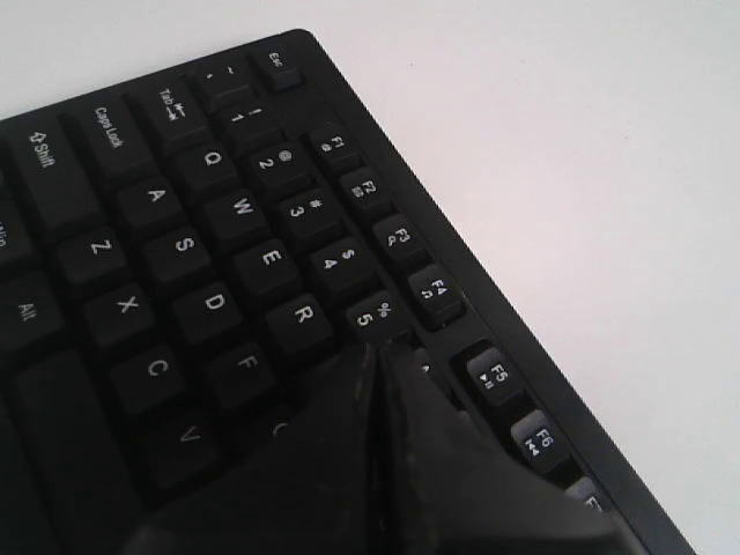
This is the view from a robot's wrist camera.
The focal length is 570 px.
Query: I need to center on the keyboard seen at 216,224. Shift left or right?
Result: left
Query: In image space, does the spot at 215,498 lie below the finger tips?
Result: yes
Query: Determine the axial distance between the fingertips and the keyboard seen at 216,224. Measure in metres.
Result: 0.056 metres
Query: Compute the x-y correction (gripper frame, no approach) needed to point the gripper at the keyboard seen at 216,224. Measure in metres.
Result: 0.045 metres left / 0.024 metres up
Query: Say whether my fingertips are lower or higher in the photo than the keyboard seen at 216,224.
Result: lower
